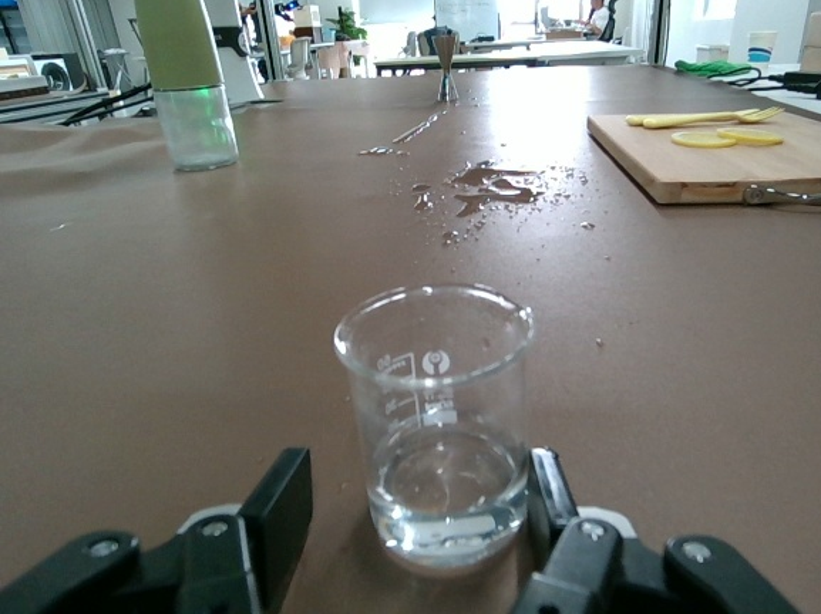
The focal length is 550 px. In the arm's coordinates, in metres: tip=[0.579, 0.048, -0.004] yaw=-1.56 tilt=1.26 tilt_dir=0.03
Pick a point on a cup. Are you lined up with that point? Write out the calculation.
Cup: pixel (431, 357)
Where the gripper would land if it went straight down: (422, 475)
Error right in the image: about 0.005 m
Error up in the image: about 0.015 m
Image right, in the arm's axes = (cos(yaw), sin(yaw)) = (cos(-1.56), sin(-1.56)) = (0.011, -1.000)
Image up, in the arm's axes = (-sin(yaw), cos(yaw)) = (1.000, 0.011)
Move = error right * image right + error up * image up = 0.005 * (0.011, -1.000) + 0.015 * (1.000, 0.011) = (0.015, -0.005) m
Target = tip + move = (0.579, 0.048) + (0.015, -0.005) = (0.594, 0.043) m
Distance to move = sqrt(0.015^2 + (-0.005)^2) = 0.016 m
Lined up (within 0.02 m)? 0.016 < 0.02, so yes
